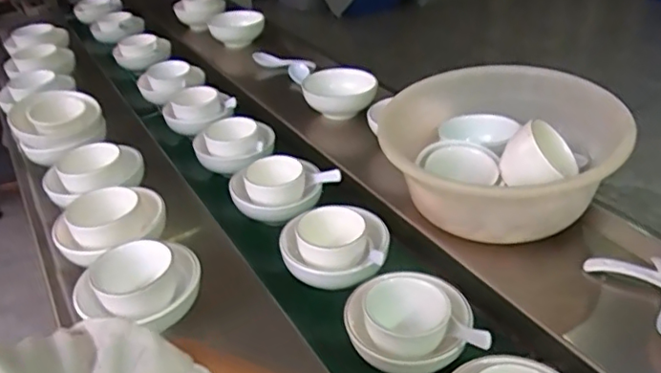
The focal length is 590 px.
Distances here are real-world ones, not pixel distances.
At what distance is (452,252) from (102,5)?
136.2cm

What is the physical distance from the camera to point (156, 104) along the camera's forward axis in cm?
107.5

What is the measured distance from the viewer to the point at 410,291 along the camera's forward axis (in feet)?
1.84

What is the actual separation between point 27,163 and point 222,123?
0.902 feet

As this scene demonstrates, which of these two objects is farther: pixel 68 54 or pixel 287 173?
pixel 68 54

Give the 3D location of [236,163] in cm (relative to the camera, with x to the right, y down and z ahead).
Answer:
(-13.1, -3.3, 82.1)

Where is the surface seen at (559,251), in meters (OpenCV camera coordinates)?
(0.247, 0.070, 0.634)

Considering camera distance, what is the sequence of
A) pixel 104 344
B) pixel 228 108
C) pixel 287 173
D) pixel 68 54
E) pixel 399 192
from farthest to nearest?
pixel 68 54, pixel 228 108, pixel 399 192, pixel 287 173, pixel 104 344

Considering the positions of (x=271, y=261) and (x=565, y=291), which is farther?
(x=271, y=261)

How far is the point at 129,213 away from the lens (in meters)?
0.62

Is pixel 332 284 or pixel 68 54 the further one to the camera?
pixel 68 54

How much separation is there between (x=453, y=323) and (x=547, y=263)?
6.19 inches

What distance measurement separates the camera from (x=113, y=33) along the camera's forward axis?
1.40 meters

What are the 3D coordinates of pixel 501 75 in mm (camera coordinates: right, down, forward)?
(221, -145, 764)

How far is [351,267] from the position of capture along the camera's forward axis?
2.015 ft

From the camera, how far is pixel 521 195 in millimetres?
562

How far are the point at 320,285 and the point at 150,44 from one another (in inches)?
33.22

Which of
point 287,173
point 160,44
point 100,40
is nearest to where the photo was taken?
point 287,173

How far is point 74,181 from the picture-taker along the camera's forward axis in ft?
2.30

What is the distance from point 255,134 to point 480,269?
1.245 feet

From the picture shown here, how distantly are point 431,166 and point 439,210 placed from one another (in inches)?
2.23

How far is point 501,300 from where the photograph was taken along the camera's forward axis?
1.961 feet

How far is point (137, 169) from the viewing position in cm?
72.7
